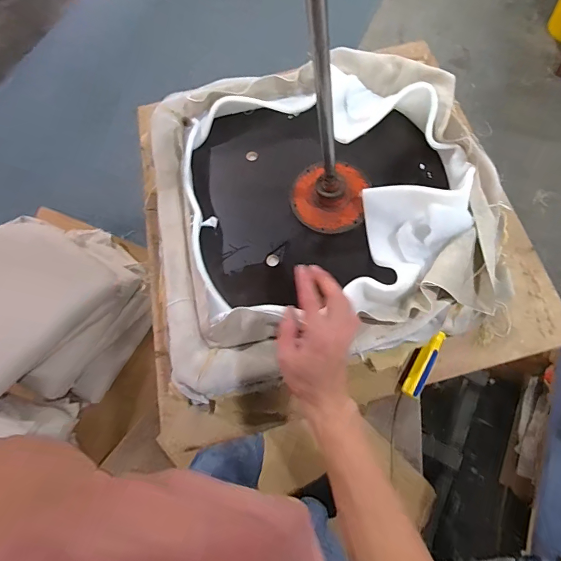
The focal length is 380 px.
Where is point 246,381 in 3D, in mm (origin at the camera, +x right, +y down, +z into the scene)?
(-45, 142, 591)

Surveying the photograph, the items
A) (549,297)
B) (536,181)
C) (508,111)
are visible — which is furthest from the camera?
(508,111)

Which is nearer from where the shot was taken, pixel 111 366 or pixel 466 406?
pixel 466 406

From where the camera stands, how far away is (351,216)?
630 millimetres

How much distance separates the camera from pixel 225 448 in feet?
2.65

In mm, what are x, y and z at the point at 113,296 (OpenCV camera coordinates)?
(-537, 39, 1338)

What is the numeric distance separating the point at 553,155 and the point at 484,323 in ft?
5.36

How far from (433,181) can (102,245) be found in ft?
4.53

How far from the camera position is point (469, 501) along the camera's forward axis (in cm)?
149.4

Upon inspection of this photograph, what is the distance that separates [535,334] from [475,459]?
1.14 m

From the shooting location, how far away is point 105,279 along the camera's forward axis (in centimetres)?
129.6

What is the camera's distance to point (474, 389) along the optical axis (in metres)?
1.45

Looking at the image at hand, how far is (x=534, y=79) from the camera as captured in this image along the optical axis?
185.9 centimetres

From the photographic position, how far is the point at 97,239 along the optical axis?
166.3 cm

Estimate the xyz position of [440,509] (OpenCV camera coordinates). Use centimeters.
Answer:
(56.1, 77.9, 137.5)

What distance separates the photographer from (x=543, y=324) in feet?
2.03

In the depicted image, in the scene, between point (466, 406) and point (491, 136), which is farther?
point (491, 136)

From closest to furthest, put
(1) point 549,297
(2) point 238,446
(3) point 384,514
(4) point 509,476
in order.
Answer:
1. (3) point 384,514
2. (1) point 549,297
3. (2) point 238,446
4. (4) point 509,476

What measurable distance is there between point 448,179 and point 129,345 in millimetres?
1364

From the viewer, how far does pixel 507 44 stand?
185.2 cm

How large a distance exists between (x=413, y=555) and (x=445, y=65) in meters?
2.48

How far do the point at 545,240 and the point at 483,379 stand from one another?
2.664 feet
